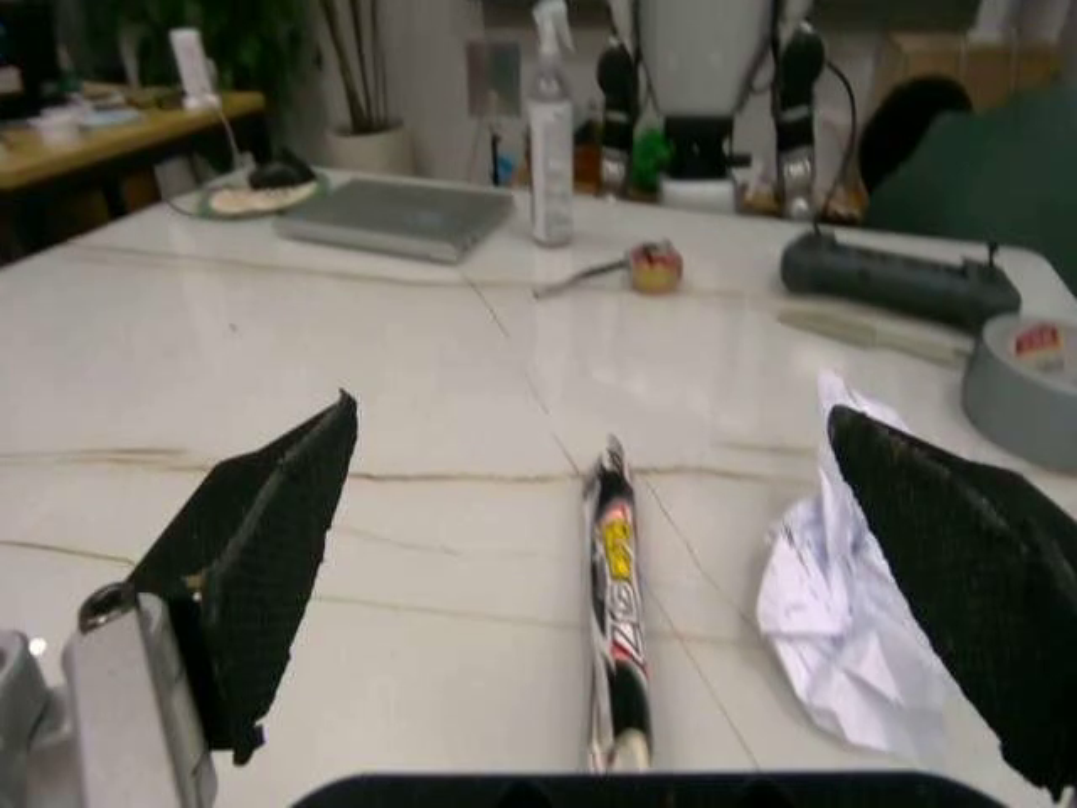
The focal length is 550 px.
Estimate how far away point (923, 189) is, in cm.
101.5
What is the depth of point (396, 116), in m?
2.841
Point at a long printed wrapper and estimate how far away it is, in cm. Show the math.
Location: (616, 606)
Edge pixels: (587, 604), (641, 603)
Apparent size = √((641 − 587)² + (604 − 603)²) = 54 px
True size ≈ 3.0 cm
Distance = focal length × true size ÷ apparent size = 550 × 3.0 ÷ 54 = 30.6 cm
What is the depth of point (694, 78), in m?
0.821
